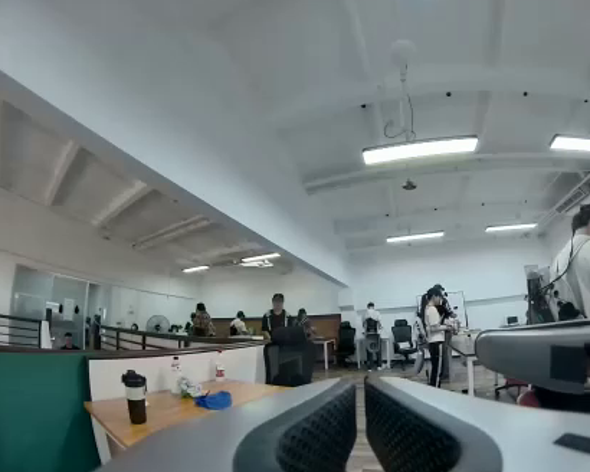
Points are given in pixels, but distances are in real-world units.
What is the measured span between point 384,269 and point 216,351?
182.67 inches

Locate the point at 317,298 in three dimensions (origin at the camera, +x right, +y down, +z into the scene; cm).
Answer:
(53.9, 161.2, 545.3)

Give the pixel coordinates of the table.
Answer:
(167, 415)

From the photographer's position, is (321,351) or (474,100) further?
(321,351)

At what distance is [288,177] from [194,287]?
4.331 m

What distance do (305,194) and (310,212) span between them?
0.986 feet

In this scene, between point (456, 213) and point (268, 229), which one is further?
point (456, 213)

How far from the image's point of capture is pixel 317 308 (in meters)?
5.366

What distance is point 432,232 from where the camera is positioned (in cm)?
370.7

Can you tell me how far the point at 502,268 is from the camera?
3.693m

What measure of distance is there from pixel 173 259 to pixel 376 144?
5525mm

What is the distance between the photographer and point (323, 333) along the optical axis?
525.3 centimetres

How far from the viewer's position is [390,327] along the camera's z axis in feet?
14.951

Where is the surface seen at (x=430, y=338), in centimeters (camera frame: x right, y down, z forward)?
(159.4, 122.4, 205.5)

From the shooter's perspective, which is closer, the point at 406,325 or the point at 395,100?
the point at 395,100

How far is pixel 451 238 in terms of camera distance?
14.499 ft

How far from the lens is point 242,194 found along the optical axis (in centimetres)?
227.1

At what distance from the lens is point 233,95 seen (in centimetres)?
221.3
